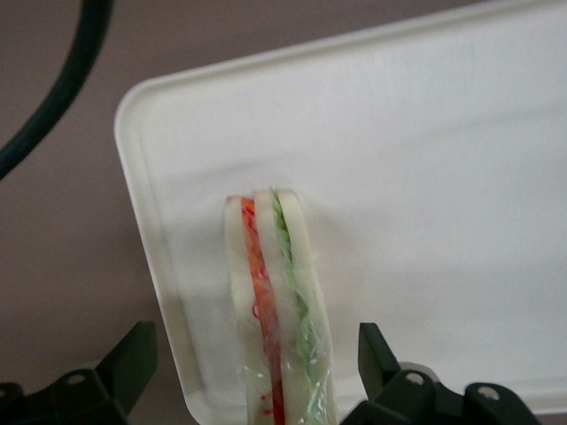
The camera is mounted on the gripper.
Verify: the sandwich at pixel (275, 302) has smaller depth from the camera than pixel (370, 315). Return a boolean.
Answer:
true
Please tell me the depth of pixel (300, 387) as seen from the camera. Measure in inches. Digits only.
Answer:
6.8
Estimate the camera's range to pixel (384, 181). Measure in inches. Digits only.
Answer:
8.9
Work out which of pixel (398, 78) and pixel (105, 405) is closer to the camera.
Answer:
pixel (105, 405)
I need to know if pixel (171, 135) is closer than 5 in to the camera. Return a boolean.
Answer:
false
Estimate the true distance between pixel (300, 387) and pixel (335, 320). Measure in inches. Digits only.
Answer:
3.2
From pixel (370, 315), how far is the sandwich at pixel (275, 302), in inches? Digits only.
Answer:
3.8
Depth to pixel (335, 320), please. Measure in inches. Digits only.
Answer:
9.7
